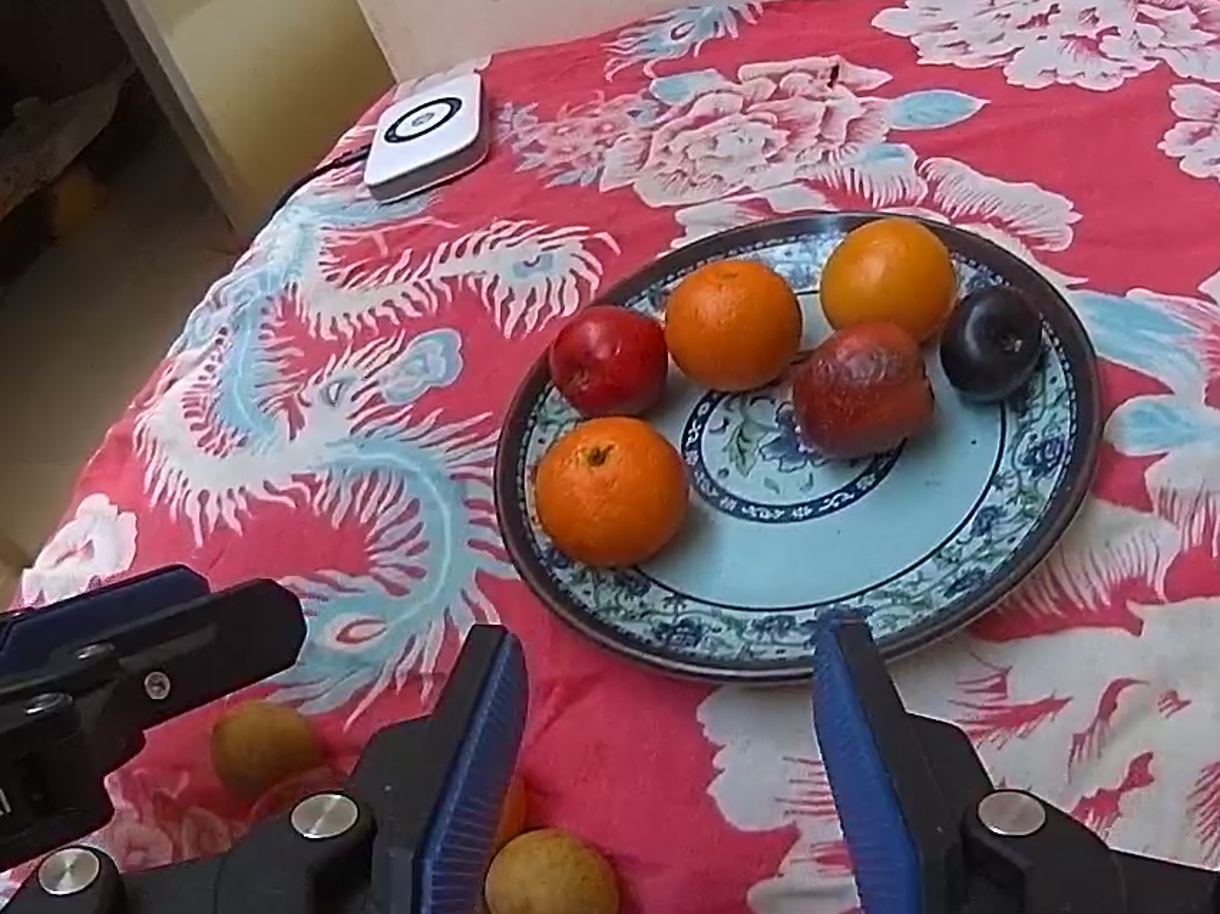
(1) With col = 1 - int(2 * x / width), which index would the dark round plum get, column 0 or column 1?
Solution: Column 0.
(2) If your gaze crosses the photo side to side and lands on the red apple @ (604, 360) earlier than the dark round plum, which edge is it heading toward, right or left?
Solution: Right.
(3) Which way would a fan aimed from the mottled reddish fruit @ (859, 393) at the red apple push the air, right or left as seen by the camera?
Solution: Left.
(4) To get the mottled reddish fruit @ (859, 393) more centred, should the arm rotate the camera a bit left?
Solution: No.
